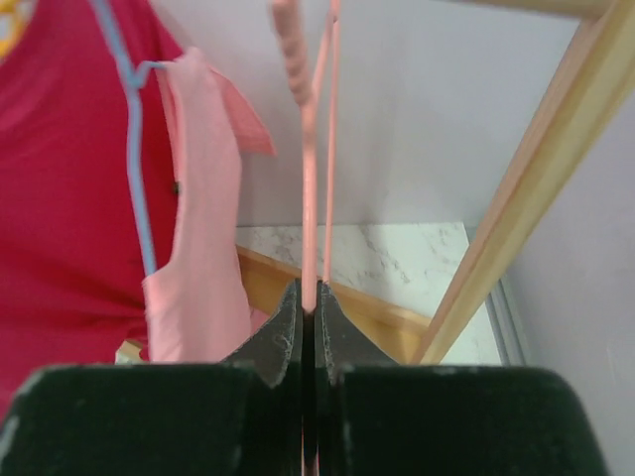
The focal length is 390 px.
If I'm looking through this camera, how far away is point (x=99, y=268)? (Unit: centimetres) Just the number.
37.8

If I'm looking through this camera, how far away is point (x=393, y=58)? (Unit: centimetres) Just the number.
49.0

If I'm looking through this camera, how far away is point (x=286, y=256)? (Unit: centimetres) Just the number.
73.1

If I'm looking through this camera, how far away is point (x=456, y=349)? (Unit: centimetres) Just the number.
61.7

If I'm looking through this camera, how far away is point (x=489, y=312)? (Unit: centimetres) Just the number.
65.4

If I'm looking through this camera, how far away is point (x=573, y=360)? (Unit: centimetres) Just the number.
52.4

